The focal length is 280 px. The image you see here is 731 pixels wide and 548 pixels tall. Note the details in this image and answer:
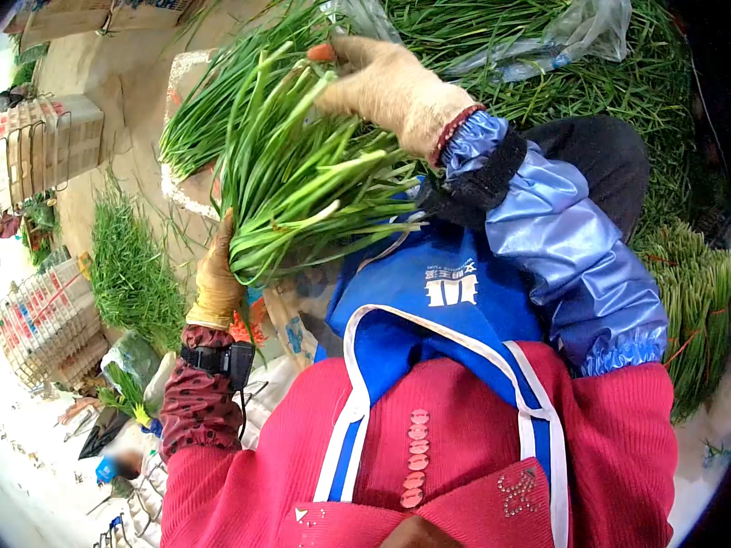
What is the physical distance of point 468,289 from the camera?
0.248 m

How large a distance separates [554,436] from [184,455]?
13.29 inches

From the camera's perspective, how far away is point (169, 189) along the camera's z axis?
619mm

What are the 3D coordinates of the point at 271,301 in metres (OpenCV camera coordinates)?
(-0.136, 0.040, 0.390)

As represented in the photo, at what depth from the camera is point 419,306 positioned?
10.02 inches

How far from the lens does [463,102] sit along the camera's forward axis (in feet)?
0.533

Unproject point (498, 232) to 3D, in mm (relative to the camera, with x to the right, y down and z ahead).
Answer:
(103, -32, 198)

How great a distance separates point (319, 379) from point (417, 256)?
0.560 feet

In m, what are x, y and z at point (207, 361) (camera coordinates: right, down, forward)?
(-0.209, 0.118, 0.319)

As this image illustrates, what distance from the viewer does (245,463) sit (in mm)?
184

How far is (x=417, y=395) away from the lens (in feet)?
0.575

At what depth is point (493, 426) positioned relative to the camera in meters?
0.141

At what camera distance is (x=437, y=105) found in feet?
0.520

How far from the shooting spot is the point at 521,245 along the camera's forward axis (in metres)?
0.187
